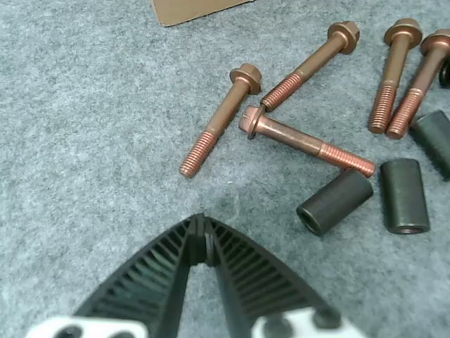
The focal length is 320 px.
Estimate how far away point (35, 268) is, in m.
0.163
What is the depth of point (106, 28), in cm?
22.5
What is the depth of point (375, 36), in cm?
20.7
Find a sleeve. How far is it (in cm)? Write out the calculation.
Location: (335, 202)
Opposite edges: (305, 225), (364, 177)
Span in the image = √((364 − 305)² + (225 − 177)²) = 76 px
Physical span ≈ 3.7 cm
Depth = focal length × physical span / span in the image = 320 × 3.7 / 76 = 15.6 cm
